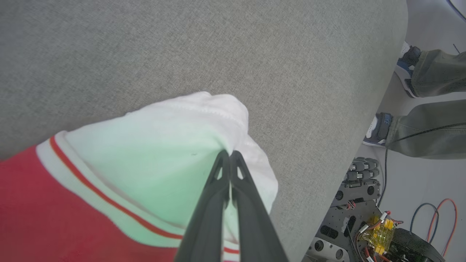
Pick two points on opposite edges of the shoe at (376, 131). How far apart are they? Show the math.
Actual size ≈ 12.4 cm
Edge pixels: (373, 145), (382, 112)
Apparent size = √((382 - 373)² + (145 - 112)²) = 34 px
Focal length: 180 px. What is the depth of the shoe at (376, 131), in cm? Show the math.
Distance from the camera = focal length · actual size / apparent size = 180 · 12.4 / 34 = 65.6 cm
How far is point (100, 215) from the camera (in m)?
0.126
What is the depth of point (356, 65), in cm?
20.9
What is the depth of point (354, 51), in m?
0.207
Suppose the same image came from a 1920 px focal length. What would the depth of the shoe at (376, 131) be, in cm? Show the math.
Distance from the camera = focal length · actual size / apparent size = 1920 · 12.4 / 34 = 700.2 cm
